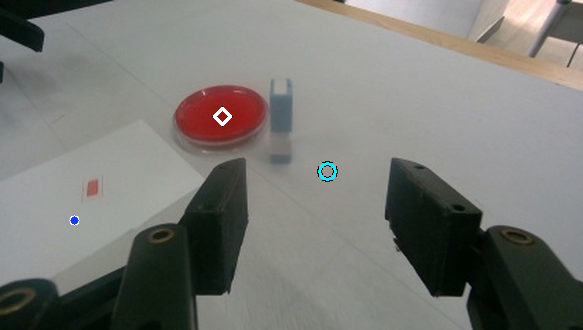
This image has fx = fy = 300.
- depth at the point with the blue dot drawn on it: 193 mm
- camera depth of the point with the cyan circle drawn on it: 223 mm
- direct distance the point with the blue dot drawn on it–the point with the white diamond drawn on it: 127 mm
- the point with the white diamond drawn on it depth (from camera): 251 mm
